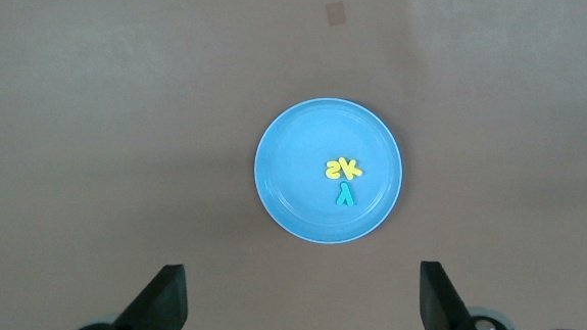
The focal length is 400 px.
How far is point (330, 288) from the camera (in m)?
0.57
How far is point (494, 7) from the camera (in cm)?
51.5
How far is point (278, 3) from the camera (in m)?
0.54
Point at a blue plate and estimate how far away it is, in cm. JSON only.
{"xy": [323, 208], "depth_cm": 55.3}
